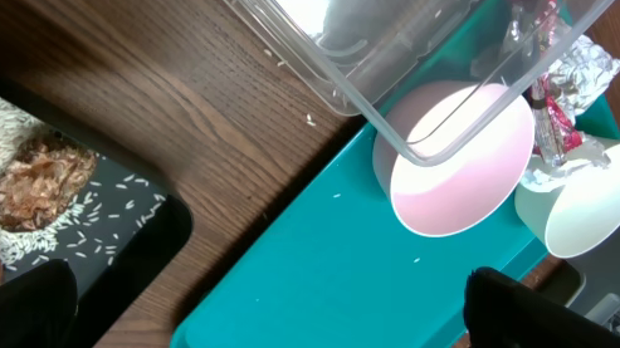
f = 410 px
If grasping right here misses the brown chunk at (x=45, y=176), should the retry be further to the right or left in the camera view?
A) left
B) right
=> A)
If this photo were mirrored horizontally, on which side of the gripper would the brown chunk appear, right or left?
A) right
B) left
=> A)
